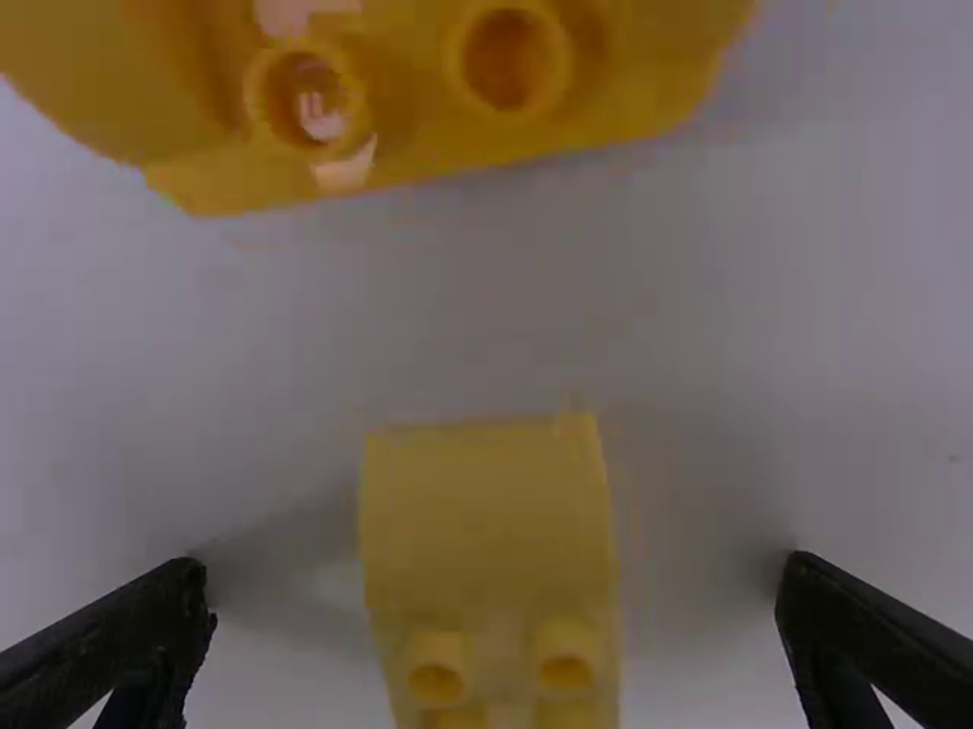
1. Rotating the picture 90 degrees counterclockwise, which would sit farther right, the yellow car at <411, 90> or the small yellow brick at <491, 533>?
the small yellow brick
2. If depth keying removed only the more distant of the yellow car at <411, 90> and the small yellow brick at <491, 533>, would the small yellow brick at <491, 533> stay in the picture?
no
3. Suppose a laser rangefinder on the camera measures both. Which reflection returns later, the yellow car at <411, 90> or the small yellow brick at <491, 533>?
the small yellow brick
